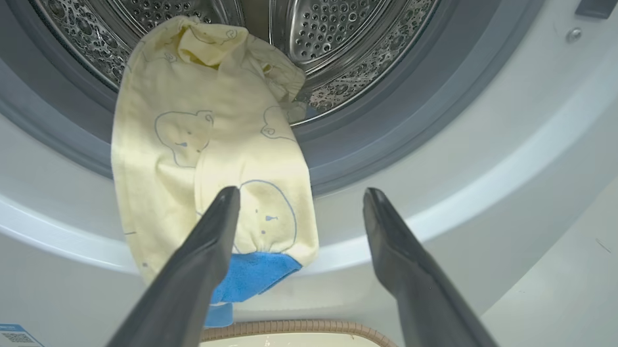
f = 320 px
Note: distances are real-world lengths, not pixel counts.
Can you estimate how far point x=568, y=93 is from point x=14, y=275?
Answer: ~44.0 cm.
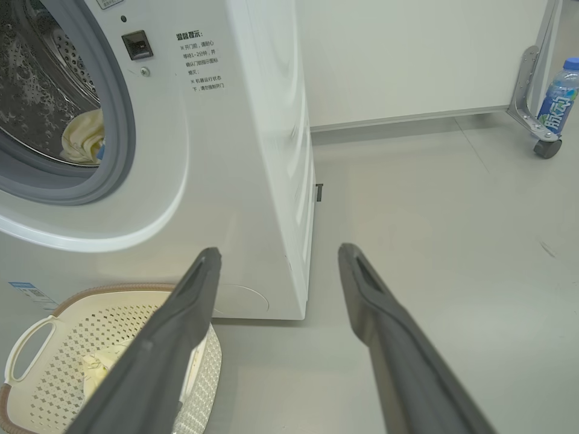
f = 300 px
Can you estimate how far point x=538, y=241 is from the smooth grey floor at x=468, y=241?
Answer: ~13.8 cm.
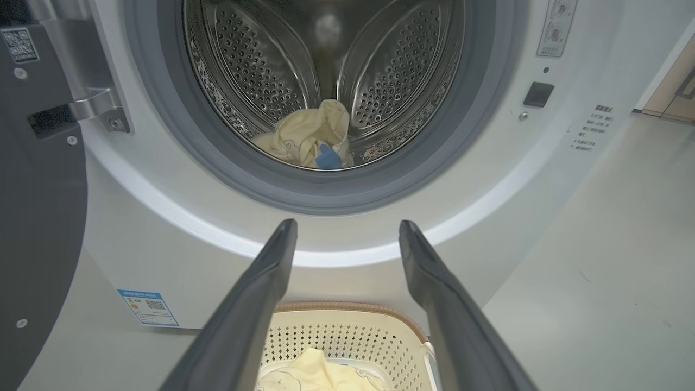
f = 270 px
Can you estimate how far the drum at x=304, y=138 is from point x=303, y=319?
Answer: ~28.0 cm.
